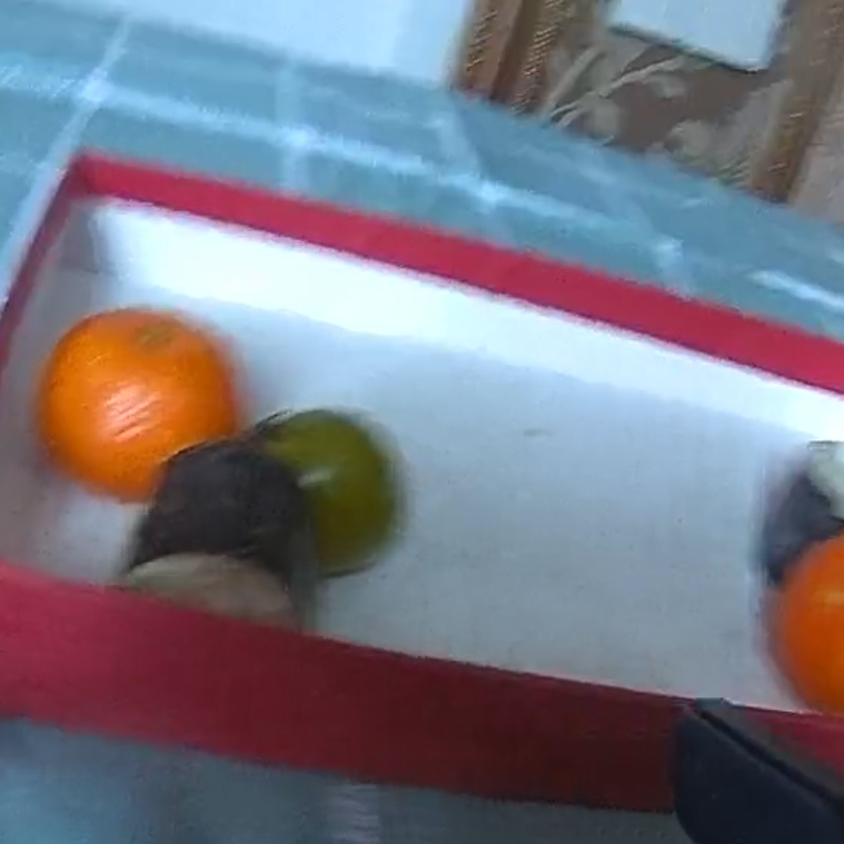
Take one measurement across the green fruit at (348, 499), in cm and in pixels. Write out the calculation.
True size ≈ 3.3 cm
Endpoints: (305, 411), (377, 556)
Apparent size = √((377 − 305)² + (556 − 411)²) = 162 px
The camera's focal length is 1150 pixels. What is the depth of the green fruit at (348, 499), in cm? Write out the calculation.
Distance from the camera = focal length × true size / apparent size = 1150 × 3.3 / 162 = 23.4 cm
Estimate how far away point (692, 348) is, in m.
0.36
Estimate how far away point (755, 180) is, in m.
1.02
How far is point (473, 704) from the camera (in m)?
0.18
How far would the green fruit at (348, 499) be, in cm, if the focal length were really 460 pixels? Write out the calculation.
Distance from the camera = focal length × true size / apparent size = 460 × 3.3 / 162 = 9.4 cm
